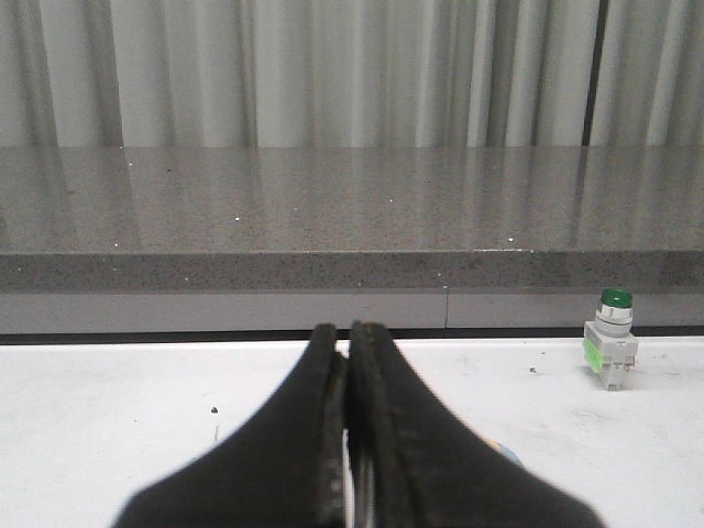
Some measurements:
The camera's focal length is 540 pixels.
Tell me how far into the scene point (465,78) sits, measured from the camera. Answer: 109.5 cm
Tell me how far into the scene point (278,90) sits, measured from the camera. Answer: 107.2 cm
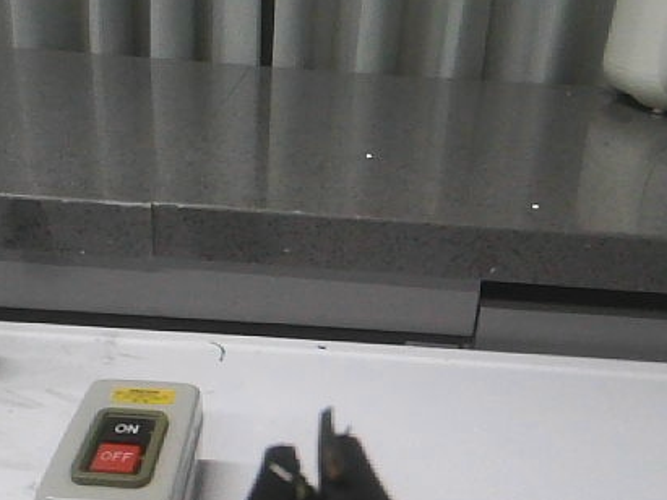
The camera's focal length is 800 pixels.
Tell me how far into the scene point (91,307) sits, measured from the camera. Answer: 56.1 cm
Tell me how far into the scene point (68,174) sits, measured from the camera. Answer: 56.6 cm
